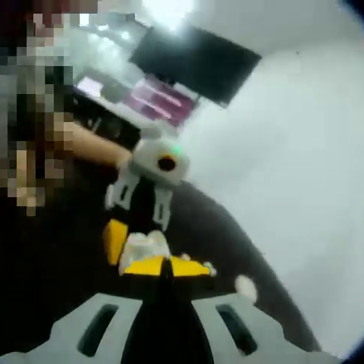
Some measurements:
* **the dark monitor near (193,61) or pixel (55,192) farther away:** the dark monitor near (193,61)
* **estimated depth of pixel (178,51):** 64 cm
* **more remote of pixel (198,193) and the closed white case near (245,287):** pixel (198,193)
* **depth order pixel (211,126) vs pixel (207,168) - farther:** pixel (211,126)
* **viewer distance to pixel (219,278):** 24 cm
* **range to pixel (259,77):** 112 cm
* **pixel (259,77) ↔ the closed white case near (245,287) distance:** 156 cm
